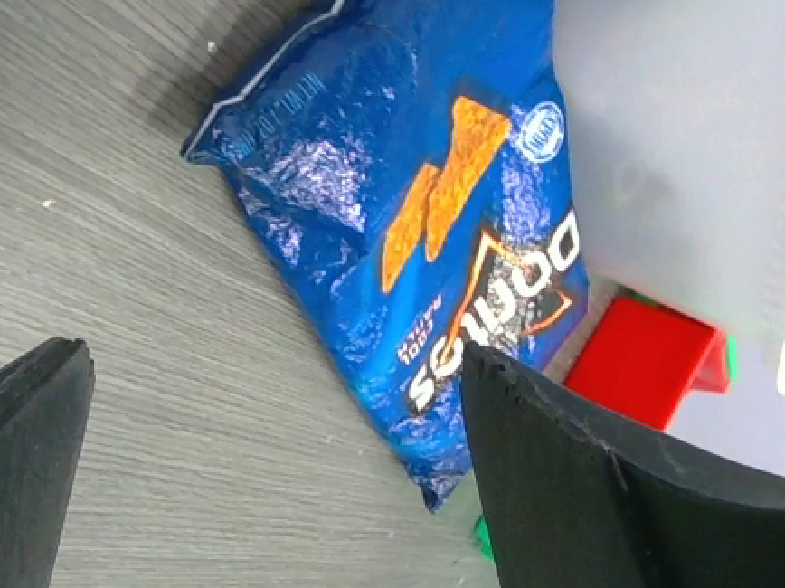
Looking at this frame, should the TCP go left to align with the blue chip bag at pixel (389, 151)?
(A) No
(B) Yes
(A)

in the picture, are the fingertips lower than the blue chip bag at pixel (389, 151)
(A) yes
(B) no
(A)

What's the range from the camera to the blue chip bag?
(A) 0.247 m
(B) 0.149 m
(A)

